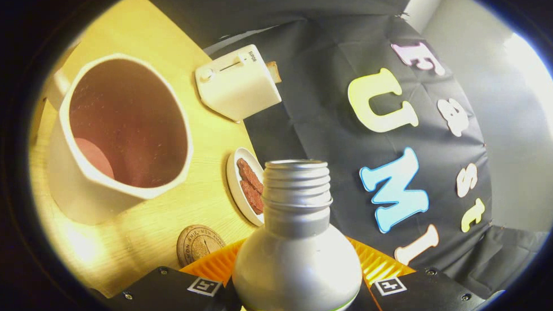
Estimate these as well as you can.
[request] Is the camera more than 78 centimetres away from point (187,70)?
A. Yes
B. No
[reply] B
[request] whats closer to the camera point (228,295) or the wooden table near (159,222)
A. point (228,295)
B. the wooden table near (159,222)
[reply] A
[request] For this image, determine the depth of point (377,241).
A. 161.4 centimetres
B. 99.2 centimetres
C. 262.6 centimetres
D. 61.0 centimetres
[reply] D
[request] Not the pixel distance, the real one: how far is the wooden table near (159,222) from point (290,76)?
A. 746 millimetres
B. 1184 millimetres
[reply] A
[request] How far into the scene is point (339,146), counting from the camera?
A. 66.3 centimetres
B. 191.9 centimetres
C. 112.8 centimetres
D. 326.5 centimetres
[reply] A
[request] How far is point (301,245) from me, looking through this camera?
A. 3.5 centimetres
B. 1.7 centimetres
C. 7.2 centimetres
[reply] C
